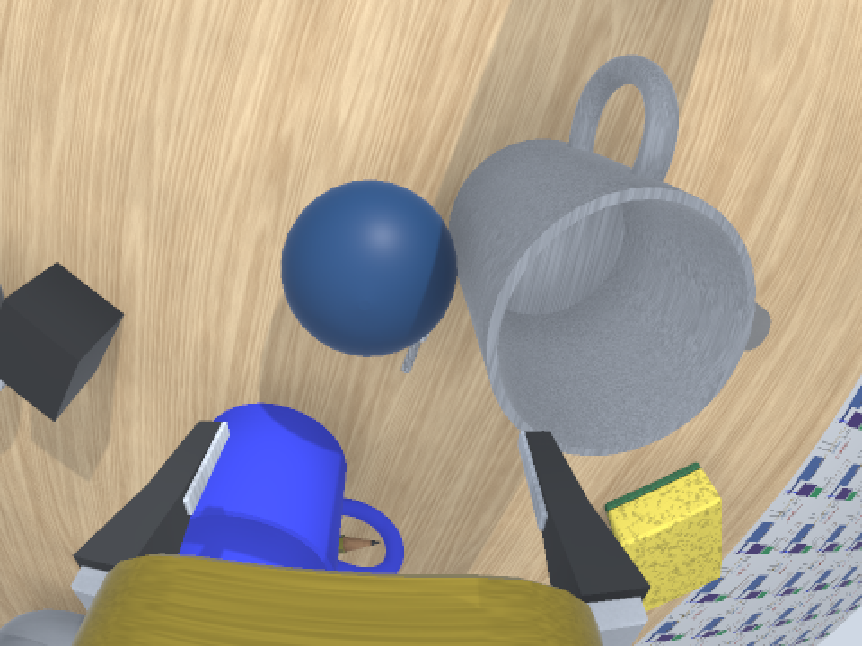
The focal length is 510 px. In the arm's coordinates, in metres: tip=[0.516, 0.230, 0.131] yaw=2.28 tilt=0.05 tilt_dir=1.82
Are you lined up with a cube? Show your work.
Cube: pixel (51, 340)
Going straight down, the gripper lands at: (376, 339)
Offset right in the picture ~ -0.146 m
Offset up in the picture ~ -0.010 m
Picture right, in the arm's axes = (cos(yaw), sin(yaw)) = (cos(2.28), sin(2.28)) = (-0.651, 0.759)
Picture up, in the arm's axes = (-sin(yaw), cos(yaw)) = (-0.759, -0.651)
Move = offset right * picture right + offset up * picture up = -0.146 * (-0.651, 0.759) + (-0.010) * (-0.759, -0.651) = (0.103, -0.104) m
Target = tip + move = (0.516, 0.230) + (0.103, -0.104) = (0.619, 0.126) m
Distance to move = sqrt(0.103**2 + (-0.104)**2) = 0.146 m
Lined up (within 0.02 m)? 0.146 >= 0.02, so no
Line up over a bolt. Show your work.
Bolt: pixel (412, 356)
Going straight down, the gripper lands at: (376, 339)
Offset right in the picture ~ 0.014 m
Offset up in the picture ~ -0.040 m
Picture right, in the arm's axes = (cos(yaw), sin(yaw)) = (cos(2.28), sin(2.28)) = (-0.651, 0.759)
Picture up, in the arm's axes = (-sin(yaw), cos(yaw)) = (-0.759, -0.651)
Move = offset right * picture right + offset up * picture up = 0.014 * (-0.651, 0.759) + (-0.040) * (-0.759, -0.651) = (0.021, 0.037) m
Target = tip + move = (0.516, 0.230) + (0.021, 0.037) = (0.537, 0.267) m
Distance to move = sqrt(0.021**2 + 0.037**2) = 0.043 m
Lined up already (within 0.02 m)? 0.043 >= 0.02, so no
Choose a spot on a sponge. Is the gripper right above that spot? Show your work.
Sponge: pixel (672, 533)
Going straight down, the gripper lands at: (376, 339)
Offset right in the picture ~ 0.178 m
Offset up in the picture ~ -0.153 m
Picture right, in the arm's axes = (cos(yaw), sin(yaw)) = (cos(2.28), sin(2.28)) = (-0.651, 0.759)
Picture up, in the arm's axes = (-sin(yaw), cos(yaw)) = (-0.759, -0.651)
Move = offset right * picture right + offset up * picture up = 0.178 * (-0.651, 0.759) + (-0.153) * (-0.759, -0.651) = (0.000, 0.235) m
Target = tip + move = (0.516, 0.230) + (0.000, 0.235) = (0.516, 0.465) m
Distance to move = sqrt(0.000**2 + 0.235**2) = 0.235 m
Lined up (within 0.02 m)? 0.235 >= 0.02, so no
